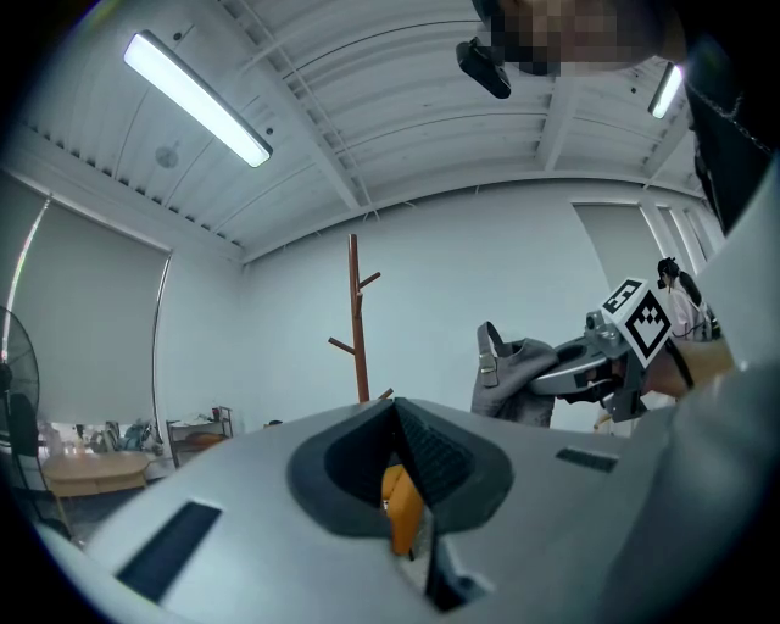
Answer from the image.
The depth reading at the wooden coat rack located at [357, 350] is 54.4 cm.
